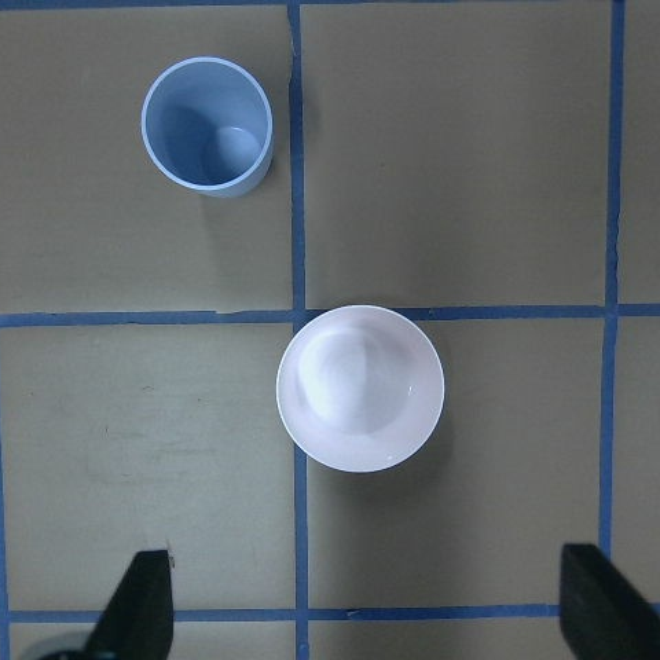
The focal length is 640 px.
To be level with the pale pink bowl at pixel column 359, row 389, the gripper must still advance 33.6 centimetres.
